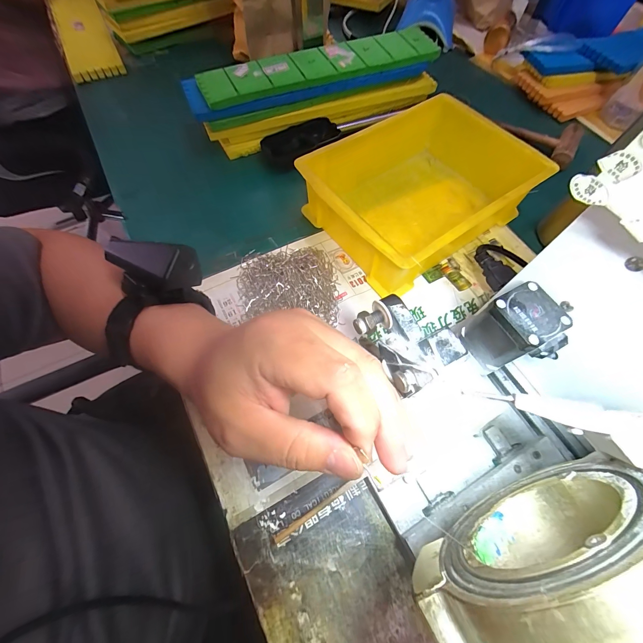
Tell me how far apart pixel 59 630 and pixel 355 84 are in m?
0.620

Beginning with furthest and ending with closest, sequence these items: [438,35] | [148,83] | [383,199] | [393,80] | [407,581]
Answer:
1. [438,35]
2. [148,83]
3. [393,80]
4. [383,199]
5. [407,581]

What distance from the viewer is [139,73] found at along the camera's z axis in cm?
50.7

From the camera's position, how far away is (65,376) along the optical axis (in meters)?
0.425

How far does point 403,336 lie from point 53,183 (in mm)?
1069

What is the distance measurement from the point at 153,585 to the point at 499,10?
1.052m

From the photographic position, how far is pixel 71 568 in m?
0.213

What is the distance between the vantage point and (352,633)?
21.3cm

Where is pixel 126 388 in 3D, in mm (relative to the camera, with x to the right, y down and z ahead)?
(-306, 106, 467)

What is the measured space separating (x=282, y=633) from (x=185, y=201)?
0.469 m

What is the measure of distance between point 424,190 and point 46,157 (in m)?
0.953

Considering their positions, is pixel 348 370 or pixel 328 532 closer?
pixel 348 370

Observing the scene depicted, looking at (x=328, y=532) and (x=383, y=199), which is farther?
(x=383, y=199)

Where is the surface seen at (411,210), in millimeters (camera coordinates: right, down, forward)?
(116, -142, 382)

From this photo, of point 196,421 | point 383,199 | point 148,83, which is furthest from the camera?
point 148,83

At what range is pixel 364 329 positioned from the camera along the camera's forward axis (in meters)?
0.180

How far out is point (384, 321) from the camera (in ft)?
0.610

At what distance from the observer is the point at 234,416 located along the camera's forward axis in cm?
14.3

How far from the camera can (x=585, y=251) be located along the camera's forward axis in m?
0.190

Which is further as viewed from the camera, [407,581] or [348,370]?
[407,581]

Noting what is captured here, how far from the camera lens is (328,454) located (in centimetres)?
13.5

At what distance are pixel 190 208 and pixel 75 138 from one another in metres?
0.619

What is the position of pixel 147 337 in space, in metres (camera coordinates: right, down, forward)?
(-0.121, 0.011, 0.207)
